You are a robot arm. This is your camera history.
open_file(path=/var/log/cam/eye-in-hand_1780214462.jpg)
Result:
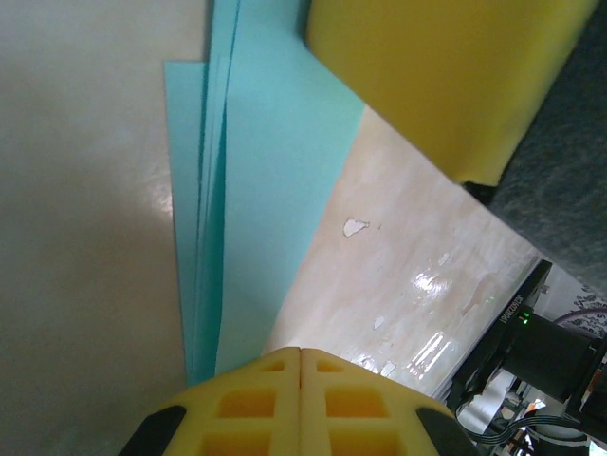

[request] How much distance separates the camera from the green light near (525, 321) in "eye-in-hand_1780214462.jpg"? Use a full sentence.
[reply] The green light near (525, 321) in "eye-in-hand_1780214462.jpg" is at a depth of 342mm.
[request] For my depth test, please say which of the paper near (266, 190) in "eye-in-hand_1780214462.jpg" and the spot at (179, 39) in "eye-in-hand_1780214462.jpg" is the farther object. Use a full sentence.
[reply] Between the paper near (266, 190) in "eye-in-hand_1780214462.jpg" and the spot at (179, 39) in "eye-in-hand_1780214462.jpg", the more distant from the lens is the paper near (266, 190) in "eye-in-hand_1780214462.jpg".
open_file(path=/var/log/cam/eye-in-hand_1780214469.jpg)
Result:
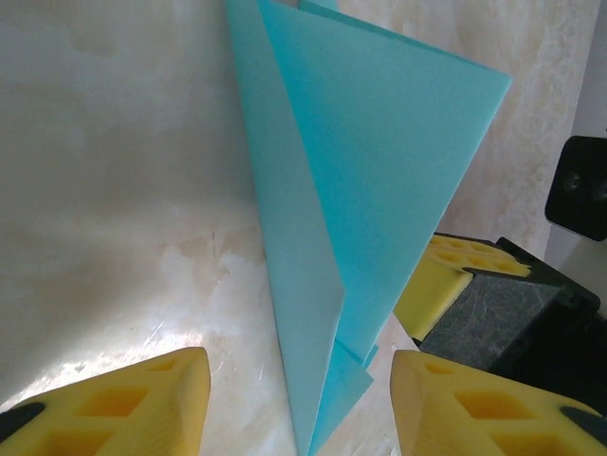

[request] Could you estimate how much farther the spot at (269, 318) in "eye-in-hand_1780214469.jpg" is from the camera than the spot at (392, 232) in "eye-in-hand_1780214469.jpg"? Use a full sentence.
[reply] How much farther the spot at (269, 318) in "eye-in-hand_1780214469.jpg" is than the spot at (392, 232) in "eye-in-hand_1780214469.jpg" from the camera: 44mm.
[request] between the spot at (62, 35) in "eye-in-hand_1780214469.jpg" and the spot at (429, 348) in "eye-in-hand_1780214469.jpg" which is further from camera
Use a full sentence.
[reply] Depth comparison of the spot at (62, 35) in "eye-in-hand_1780214469.jpg" and the spot at (429, 348) in "eye-in-hand_1780214469.jpg": the farther is the spot at (429, 348) in "eye-in-hand_1780214469.jpg".
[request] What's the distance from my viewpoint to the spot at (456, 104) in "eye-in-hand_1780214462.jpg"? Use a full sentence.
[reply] The camera is separated from the spot at (456, 104) in "eye-in-hand_1780214462.jpg" by 46mm.
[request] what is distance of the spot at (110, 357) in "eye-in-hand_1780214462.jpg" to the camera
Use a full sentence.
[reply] The distance between the camera and the spot at (110, 357) in "eye-in-hand_1780214462.jpg" comes out to 63mm.
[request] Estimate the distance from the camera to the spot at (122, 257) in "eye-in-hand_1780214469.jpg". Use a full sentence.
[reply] The distance between the camera and the spot at (122, 257) in "eye-in-hand_1780214469.jpg" comes out to 103mm.
